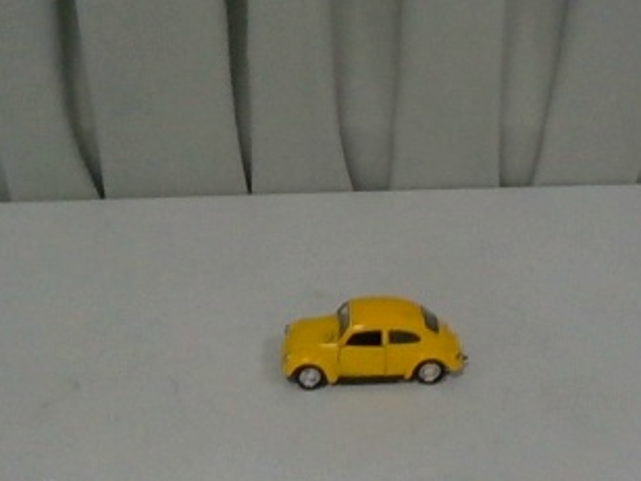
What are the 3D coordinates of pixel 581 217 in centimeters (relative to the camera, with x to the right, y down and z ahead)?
(22.5, -1.9, 72.2)

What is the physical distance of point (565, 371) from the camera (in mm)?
526

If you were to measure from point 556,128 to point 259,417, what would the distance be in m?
0.362

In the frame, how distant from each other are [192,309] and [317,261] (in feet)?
0.346

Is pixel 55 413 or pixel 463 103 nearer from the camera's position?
pixel 55 413

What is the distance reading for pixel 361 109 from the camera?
692mm

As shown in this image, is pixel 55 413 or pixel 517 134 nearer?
pixel 55 413

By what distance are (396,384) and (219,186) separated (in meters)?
0.265

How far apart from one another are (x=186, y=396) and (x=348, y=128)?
294mm

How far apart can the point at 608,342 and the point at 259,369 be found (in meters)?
0.234

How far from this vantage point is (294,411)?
1.616ft

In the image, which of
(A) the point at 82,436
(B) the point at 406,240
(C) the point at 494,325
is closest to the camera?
(A) the point at 82,436

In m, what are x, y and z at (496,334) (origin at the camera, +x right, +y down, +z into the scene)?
(0.119, 0.064, 0.562)

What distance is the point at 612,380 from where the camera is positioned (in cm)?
52.1

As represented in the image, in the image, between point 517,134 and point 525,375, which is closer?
point 525,375

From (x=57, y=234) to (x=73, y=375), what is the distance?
0.192 m

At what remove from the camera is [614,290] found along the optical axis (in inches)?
24.22

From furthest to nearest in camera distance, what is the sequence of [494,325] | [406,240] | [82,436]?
[406,240]
[494,325]
[82,436]

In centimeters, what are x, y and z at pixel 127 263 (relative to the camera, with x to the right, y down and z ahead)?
(-15.1, 1.9, 64.8)

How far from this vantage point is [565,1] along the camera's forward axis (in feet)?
2.135

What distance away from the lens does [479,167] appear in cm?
71.7

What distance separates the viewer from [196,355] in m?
0.542

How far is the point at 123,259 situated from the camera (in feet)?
2.131
